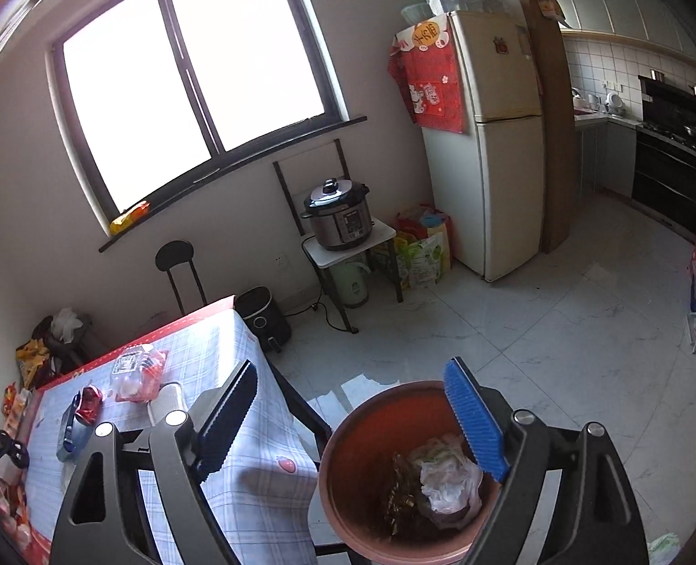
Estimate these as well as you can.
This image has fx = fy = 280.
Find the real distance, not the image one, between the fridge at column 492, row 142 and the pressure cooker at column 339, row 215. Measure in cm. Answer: Roughly 72.5 centimeters in a straight line.
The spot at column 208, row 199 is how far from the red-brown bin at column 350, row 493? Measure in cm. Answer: Just about 133.5 centimeters.
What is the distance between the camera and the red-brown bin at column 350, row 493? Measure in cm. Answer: About 30.4 centimeters from the camera.
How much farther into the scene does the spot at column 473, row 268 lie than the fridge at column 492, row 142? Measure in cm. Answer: It's 52.2 centimeters farther away.
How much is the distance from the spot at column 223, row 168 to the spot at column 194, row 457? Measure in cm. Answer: Around 138.7 centimeters, point to point.
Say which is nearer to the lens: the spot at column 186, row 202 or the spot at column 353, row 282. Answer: That's the spot at column 186, row 202.
